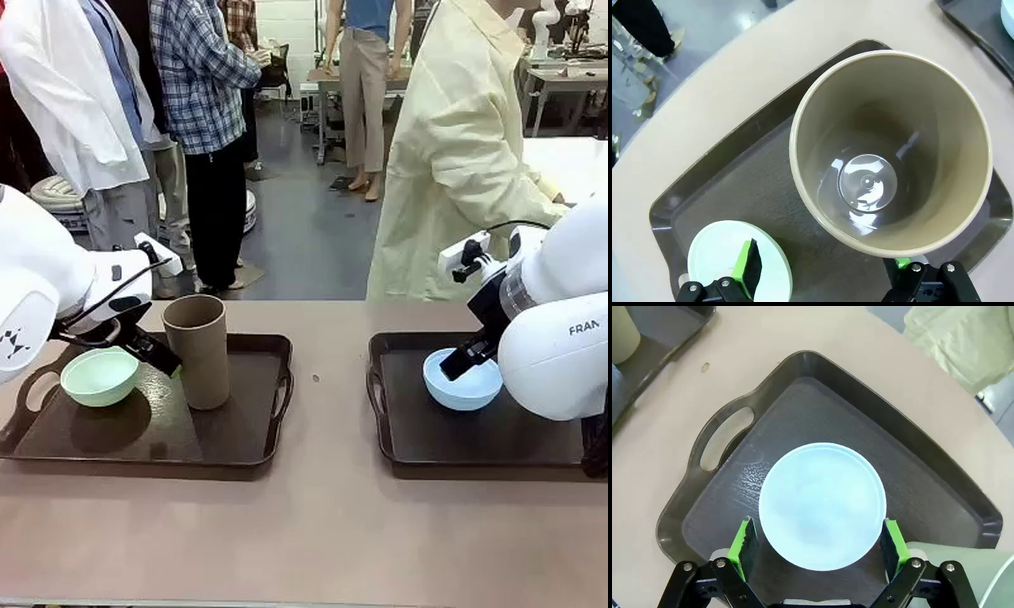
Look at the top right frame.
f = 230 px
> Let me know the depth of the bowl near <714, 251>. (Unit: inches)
8.7 inches
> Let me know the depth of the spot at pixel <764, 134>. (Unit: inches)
10.1 inches
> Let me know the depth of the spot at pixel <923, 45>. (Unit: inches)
10.9 inches
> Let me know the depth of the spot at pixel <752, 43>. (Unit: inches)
11.5 inches
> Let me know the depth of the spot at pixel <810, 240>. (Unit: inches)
9.2 inches
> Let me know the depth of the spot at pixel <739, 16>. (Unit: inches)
54.1 inches
